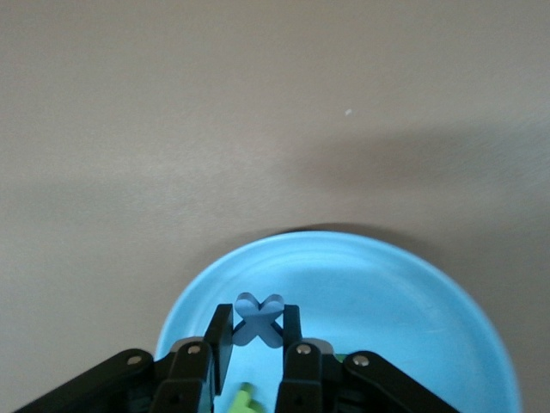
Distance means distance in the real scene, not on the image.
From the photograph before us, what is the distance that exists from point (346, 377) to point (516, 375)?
5.76 inches

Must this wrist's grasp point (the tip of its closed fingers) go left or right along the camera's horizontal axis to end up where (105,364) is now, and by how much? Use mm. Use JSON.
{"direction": "left", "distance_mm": 46}

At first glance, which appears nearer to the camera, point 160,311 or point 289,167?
point 289,167

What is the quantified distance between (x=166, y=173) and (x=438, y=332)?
0.188m

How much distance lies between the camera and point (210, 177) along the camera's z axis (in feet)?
0.689

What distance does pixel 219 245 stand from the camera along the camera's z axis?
8.40 inches

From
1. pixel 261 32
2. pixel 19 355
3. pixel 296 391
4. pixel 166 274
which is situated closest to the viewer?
pixel 296 391

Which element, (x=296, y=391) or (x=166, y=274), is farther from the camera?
(x=166, y=274)

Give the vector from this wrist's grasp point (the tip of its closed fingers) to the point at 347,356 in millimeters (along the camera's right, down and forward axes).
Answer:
(34, -12, -51)

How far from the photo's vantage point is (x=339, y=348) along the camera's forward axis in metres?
0.201

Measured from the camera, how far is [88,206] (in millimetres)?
227

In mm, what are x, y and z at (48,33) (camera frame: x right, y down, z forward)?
(-152, -117, 220)

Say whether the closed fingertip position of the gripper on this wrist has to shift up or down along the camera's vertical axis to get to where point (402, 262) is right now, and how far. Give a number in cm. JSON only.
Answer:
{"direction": "up", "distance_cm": 3.5}

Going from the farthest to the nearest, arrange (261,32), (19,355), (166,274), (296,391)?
(19,355), (166,274), (261,32), (296,391)

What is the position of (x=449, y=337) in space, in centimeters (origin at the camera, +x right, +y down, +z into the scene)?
(9.4, 7.0, 18.1)

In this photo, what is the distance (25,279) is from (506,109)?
331 mm

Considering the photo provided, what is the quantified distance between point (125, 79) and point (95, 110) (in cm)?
3.0

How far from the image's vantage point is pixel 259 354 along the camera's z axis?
210 mm

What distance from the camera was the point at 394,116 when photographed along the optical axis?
0.188 metres

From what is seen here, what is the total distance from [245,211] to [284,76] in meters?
0.084

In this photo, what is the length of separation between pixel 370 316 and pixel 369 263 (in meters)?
0.034

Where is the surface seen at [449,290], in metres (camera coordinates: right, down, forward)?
(0.087, 0.041, 0.168)

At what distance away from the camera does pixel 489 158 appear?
0.181m

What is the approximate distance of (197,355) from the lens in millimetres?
114

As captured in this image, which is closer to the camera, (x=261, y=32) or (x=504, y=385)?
(x=504, y=385)

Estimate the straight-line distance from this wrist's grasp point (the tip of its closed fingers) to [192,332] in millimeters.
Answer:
61

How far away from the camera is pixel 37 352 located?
0.245 m
